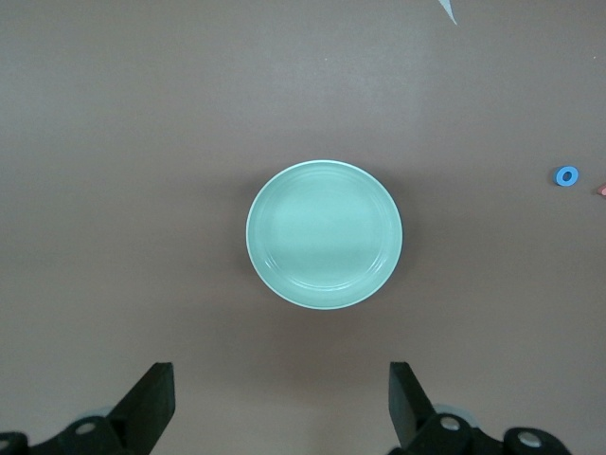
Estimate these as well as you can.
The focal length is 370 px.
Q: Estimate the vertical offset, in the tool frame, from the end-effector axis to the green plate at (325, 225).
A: You'd move 4.3 centimeters up.
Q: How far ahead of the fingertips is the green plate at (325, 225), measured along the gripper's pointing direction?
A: Close to 32.1 centimeters.
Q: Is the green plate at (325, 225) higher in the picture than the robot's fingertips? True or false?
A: True.
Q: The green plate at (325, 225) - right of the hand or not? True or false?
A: true
